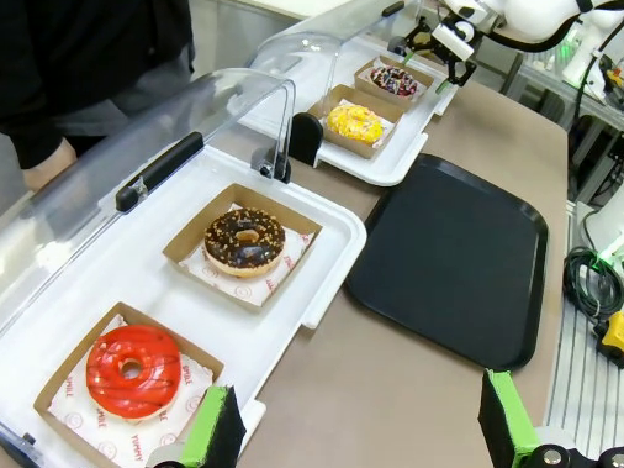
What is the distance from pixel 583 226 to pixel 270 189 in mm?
756

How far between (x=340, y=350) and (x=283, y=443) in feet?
0.404

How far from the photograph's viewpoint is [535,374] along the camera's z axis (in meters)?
0.485

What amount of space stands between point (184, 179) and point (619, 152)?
6.519 ft

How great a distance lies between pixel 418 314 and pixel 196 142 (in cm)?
33.0

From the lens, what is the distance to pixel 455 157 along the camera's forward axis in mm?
756

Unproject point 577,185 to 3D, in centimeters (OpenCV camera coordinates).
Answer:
(138.5, -26.7, 204.8)

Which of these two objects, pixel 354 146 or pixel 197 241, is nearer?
pixel 197 241

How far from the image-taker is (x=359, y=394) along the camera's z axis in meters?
0.438

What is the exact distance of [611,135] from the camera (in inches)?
71.52

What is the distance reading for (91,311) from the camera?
441 mm

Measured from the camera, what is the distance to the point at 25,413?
351mm

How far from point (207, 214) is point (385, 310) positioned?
242 mm

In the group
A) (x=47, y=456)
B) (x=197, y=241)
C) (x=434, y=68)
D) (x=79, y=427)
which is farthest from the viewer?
(x=434, y=68)

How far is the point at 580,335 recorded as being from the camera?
718 millimetres

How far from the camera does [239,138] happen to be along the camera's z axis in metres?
0.685

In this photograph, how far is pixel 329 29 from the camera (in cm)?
59.2

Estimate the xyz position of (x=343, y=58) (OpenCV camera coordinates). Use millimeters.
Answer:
(66, -384, 928)

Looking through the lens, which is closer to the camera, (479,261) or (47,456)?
(47,456)

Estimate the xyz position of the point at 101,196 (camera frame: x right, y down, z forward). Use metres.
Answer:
(-0.155, -0.028, 0.304)

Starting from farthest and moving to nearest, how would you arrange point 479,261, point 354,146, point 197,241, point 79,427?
point 354,146, point 479,261, point 197,241, point 79,427

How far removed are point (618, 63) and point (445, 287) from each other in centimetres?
215.2

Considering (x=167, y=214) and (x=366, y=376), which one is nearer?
(x=366, y=376)
